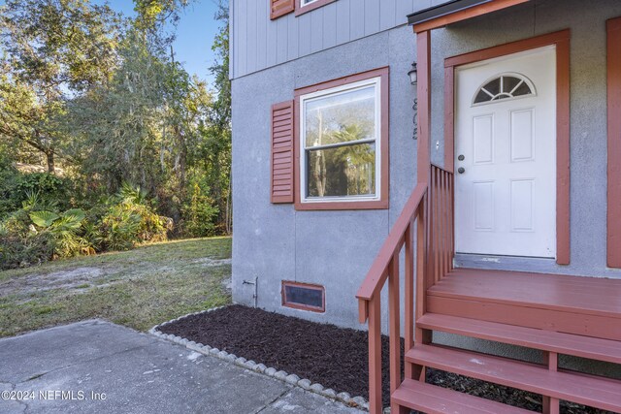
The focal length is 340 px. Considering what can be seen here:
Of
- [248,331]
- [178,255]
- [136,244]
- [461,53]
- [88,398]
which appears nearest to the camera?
[88,398]

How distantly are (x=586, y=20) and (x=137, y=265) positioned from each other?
25.4ft

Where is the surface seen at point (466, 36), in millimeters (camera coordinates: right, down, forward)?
(1334, -1463, 2928)

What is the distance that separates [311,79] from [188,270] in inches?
176

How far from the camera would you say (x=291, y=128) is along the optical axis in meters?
3.97

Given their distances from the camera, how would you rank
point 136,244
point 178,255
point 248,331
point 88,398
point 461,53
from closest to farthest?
point 88,398 → point 461,53 → point 248,331 → point 178,255 → point 136,244

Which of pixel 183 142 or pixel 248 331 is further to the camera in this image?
pixel 183 142

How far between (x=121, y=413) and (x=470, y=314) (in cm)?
229

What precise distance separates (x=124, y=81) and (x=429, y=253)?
11065 millimetres

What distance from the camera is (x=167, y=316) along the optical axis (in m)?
4.04

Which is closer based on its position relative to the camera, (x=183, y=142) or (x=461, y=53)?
(x=461, y=53)

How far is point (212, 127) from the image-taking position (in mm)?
11758

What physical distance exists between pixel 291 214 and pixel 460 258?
1.87 metres

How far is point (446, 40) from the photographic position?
3020 mm

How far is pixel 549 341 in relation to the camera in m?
1.79

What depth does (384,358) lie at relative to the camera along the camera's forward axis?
2795 millimetres

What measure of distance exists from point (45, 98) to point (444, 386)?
49.0 feet

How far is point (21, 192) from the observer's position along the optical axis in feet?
30.2

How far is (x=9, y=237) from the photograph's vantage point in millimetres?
7441

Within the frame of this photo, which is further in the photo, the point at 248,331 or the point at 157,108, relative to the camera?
the point at 157,108

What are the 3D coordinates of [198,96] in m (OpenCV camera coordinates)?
(-3.85, -3.80, 11.75)

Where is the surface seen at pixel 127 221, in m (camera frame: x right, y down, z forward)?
(-5.12, 0.41, 9.57)

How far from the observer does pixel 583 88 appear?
247cm
